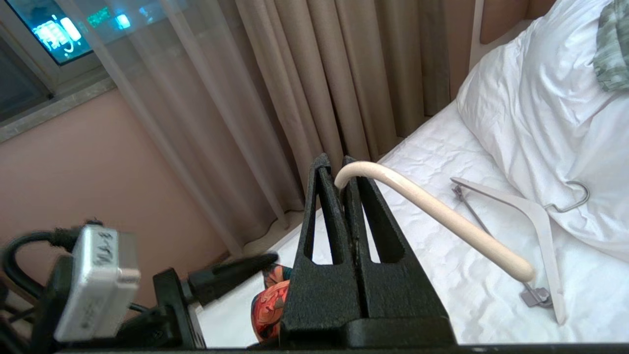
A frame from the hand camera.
(1) Along the viewing direction, how far away is the pillow at (540, 113)? Tell me briefly.
Solution: I'd estimate 31.2 inches.
(2) Length of the straight line joining the pillow at (540, 113) and the surface at (567, 29)? Tell me briefly.
Solution: About 7.7 inches.
(3) Is the camera closer to the surface at (567, 29) than to the surface at (222, 93)? Yes or no?
Solution: yes
(4) I'd like to know how much farther the surface at (487, 175) is than the surface at (527, 221) from where the camera is. Tell me briefly.
Solution: by 6.0 inches
(5) I need to know: is the surface at (45, 100) nearer the camera than the surface at (340, 26) is? Yes or no?
Solution: yes
